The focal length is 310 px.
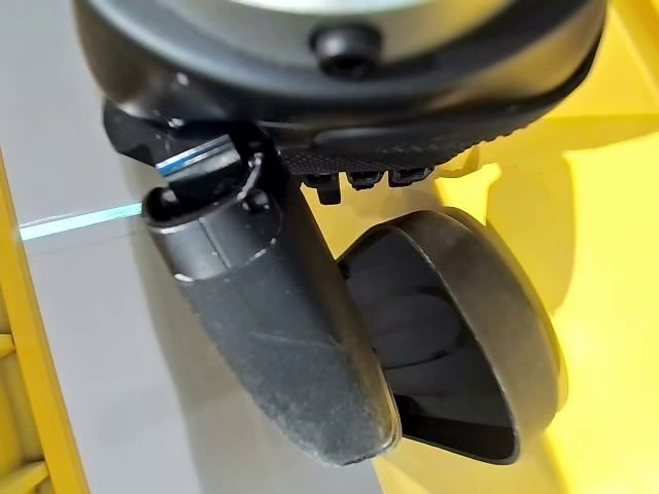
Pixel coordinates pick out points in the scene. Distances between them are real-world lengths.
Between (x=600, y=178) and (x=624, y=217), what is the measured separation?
1.6 cm

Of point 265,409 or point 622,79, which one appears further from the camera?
point 622,79

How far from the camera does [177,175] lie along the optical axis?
5.4cm

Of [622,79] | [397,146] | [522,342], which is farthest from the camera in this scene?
[522,342]

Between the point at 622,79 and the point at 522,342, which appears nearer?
the point at 622,79

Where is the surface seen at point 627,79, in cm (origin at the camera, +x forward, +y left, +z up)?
(10.0, -9.8, 5.8)

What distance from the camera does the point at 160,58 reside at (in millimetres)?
43

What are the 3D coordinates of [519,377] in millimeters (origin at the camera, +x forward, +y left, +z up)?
(141, -87, -54)

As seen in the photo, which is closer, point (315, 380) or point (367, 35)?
point (367, 35)

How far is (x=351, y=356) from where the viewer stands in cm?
6.9

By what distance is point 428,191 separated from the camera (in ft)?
0.64

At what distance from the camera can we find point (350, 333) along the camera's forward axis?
0.07 m

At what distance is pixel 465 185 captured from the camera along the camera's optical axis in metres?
0.17

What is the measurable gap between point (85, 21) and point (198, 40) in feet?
0.05

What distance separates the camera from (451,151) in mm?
69

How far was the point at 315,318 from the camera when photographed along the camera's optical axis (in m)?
0.06

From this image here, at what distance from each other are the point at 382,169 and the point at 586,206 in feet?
0.32

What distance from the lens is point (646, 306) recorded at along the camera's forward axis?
111 mm

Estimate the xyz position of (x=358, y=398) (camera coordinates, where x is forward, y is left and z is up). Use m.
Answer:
(0.072, -0.007, -0.033)

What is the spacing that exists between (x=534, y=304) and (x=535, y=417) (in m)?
0.05

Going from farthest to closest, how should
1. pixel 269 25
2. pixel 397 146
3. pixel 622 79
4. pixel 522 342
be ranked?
pixel 522 342 → pixel 622 79 → pixel 397 146 → pixel 269 25

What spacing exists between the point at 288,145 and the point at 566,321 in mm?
148
